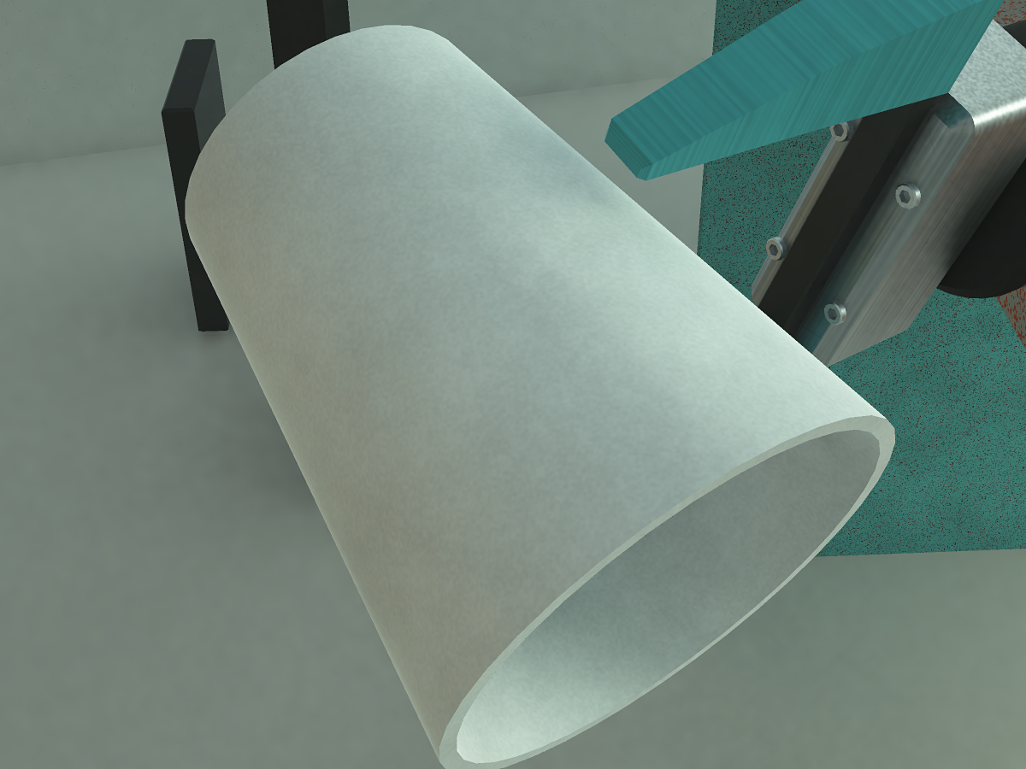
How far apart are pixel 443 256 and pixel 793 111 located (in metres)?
0.060

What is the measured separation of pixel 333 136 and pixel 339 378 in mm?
40

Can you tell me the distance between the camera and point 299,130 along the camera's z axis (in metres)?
0.230

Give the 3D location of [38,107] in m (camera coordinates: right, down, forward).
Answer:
(-0.848, -0.495, 2.581)

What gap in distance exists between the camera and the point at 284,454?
77.14 inches

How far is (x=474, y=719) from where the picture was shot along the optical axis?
23.5 centimetres

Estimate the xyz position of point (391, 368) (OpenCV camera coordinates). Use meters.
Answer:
(-0.018, -0.002, 0.208)

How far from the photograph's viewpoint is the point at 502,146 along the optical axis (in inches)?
8.90

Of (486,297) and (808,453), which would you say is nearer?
(486,297)

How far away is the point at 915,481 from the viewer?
1.721m

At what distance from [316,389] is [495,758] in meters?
0.067

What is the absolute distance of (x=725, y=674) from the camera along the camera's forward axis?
1637 millimetres

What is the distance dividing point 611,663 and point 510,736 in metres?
0.027

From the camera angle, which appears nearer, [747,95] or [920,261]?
[747,95]

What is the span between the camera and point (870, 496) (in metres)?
1.732

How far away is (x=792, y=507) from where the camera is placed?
25.1 centimetres
